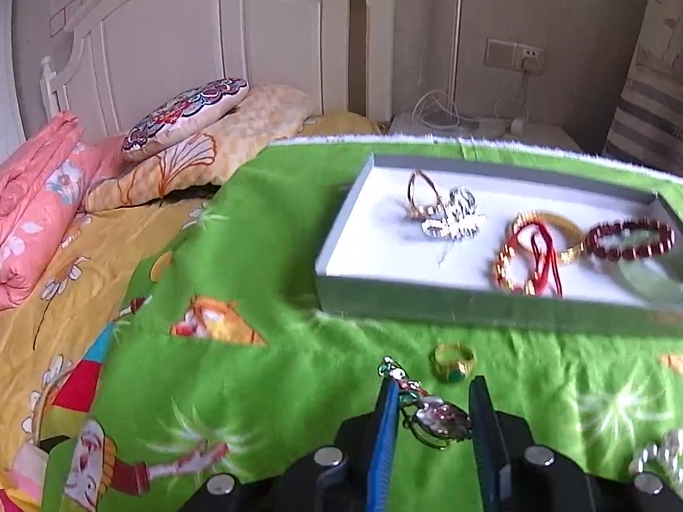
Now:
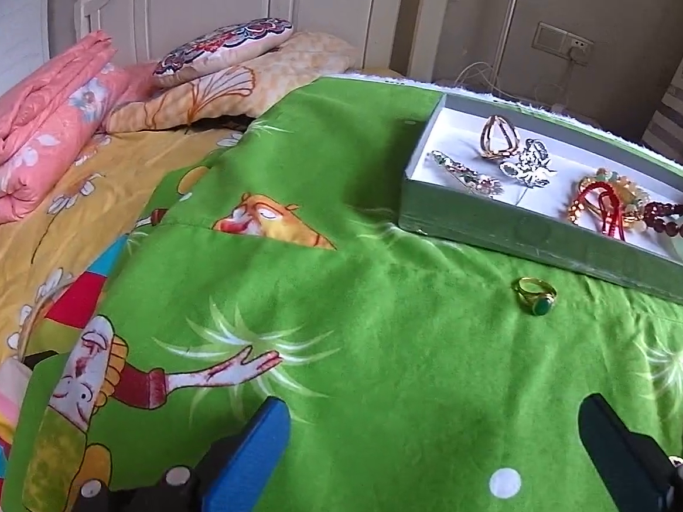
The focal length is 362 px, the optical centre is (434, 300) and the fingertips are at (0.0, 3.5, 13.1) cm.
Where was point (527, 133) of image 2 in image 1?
[455, 179]
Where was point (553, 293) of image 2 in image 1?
[469, 358]
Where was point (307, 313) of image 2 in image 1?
[247, 407]
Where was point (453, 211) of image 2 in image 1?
[368, 295]
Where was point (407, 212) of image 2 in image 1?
[327, 300]
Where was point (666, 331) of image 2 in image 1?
[603, 372]
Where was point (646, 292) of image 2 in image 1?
[582, 332]
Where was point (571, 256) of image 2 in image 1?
[492, 316]
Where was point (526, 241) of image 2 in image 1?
[443, 310]
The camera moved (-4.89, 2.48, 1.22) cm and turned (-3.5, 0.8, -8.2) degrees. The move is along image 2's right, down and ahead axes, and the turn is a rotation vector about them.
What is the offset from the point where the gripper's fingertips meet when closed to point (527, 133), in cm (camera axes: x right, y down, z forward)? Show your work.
Same point in image 1: (455, 179)
Lens distortion: too large to triangulate
Estimated depth ≈ 29.9 cm
Right of the camera ≈ 8.5 cm
Down from the camera ≈ -15.3 cm
Offset = (right, down, depth) - fingertips = (8.5, -15.3, 29.9) - (0.0, 3.5, 13.1) = (8.5, -18.8, 16.8) cm
Would closing now pinch that exact spot? no
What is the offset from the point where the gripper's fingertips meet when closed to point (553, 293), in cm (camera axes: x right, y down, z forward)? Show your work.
Same point in image 1: (469, 358)
Lens distortion: small
Corrected for the turn = (469, 358) rotated by (3.5, -0.8, 8.2) degrees = (457, 340)
Disparity in x = 457 - 553 = -96 px
Pixels from centre = 457 - 434 = 23 px
Depth = (focal length × move right - pixels from centre × move ahead) / disparity = (362 × (-4.89) - 23 × 1.22) / (-96) = (-1770.18 - 28.06) / (-96) = -1798.24 / (-96) = 18.7 cm
Right of the camera ≈ 6.4 cm
Down from the camera ≈ -0.4 cm
Offset = (right, down, depth) - fingertips = (6.4, -0.4, 18.7) - (0.0, 3.5, 13.1) = (6.4, -3.9, 5.6) cm
Would closing now pinch that exact spot? no
